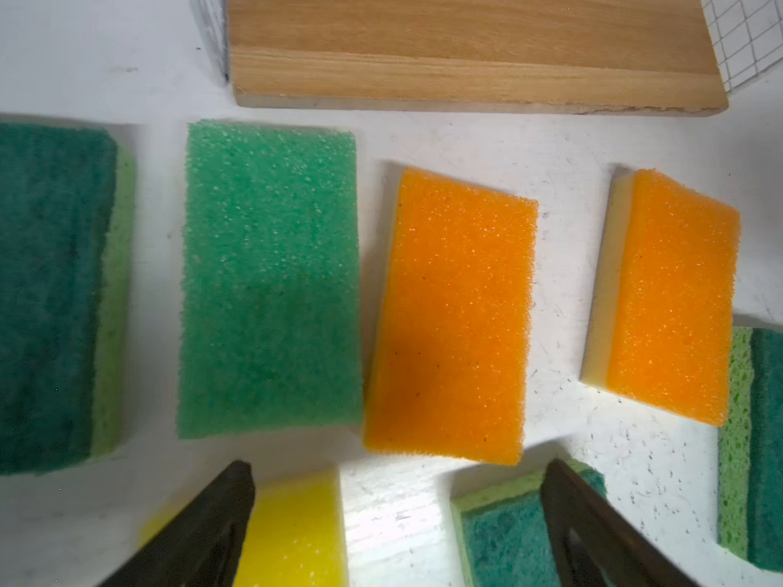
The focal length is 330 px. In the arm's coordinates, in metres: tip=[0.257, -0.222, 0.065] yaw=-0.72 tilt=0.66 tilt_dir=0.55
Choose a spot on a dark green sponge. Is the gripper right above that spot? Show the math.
Dark green sponge: at (13, 295)
Where the gripper would land: (368, 436)
Gap right in the picture ≈ -0.123 m
Gap up in the picture ≈ 0.051 m
Picture right, in the arm's axes = (cos(yaw), sin(yaw)) = (cos(-0.72), sin(-0.72)) = (0.752, -0.659)
Picture up, in the arm's axes = (-sin(yaw), cos(yaw)) = (0.659, 0.752)
Move = gap right × picture right + gap up × picture up = -0.123 × (0.752, -0.659) + 0.051 × (0.659, 0.752) = (-0.059, 0.119) m
Target = tip + move = (0.257, -0.222) + (-0.059, 0.119) = (0.198, -0.103) m
Length of the move = √((-0.059)² + 0.119²) = 0.133 m
Lined up (within 0.02 m)? 0.133 ≥ 0.02, so no
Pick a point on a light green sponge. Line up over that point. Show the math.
Light green sponge: at (270, 279)
Where the gripper would land: (368, 436)
Gap right in the picture ≈ -0.040 m
Gap up in the picture ≈ 0.059 m
Picture right, in the arm's axes = (cos(yaw), sin(yaw)) = (cos(-0.72), sin(-0.72)) = (0.752, -0.659)
Picture up, in the arm's axes = (-sin(yaw), cos(yaw)) = (0.659, 0.752)
Move = gap right × picture right + gap up × picture up = -0.040 × (0.752, -0.659) + 0.059 × (0.659, 0.752) = (0.009, 0.071) m
Target = tip + move = (0.257, -0.222) + (0.009, 0.071) = (0.266, -0.151) m
Length of the move = √(0.009² + 0.071²) = 0.072 m
Already lined up (within 0.02 m)? 0.072 ≥ 0.02, so no
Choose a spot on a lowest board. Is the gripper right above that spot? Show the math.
Lowest board: at (476, 50)
Where the gripper would land: (368, 436)
Gap right in the picture ≈ 0.057 m
Gap up in the picture ≈ 0.178 m
Picture right, in the arm's axes = (cos(yaw), sin(yaw)) = (cos(-0.72), sin(-0.72)) = (0.752, -0.659)
Picture up, in the arm's axes = (-sin(yaw), cos(yaw)) = (0.659, 0.752)
Move = gap right × picture right + gap up × picture up = 0.057 × (0.752, -0.659) + 0.178 × (0.659, 0.752) = (0.160, 0.096) m
Target = tip + move = (0.257, -0.222) + (0.160, 0.096) = (0.417, -0.126) m
Length of the move = √(0.160² + 0.096²) = 0.187 m
Lined up (within 0.02 m)? 0.187 ≥ 0.02, so no
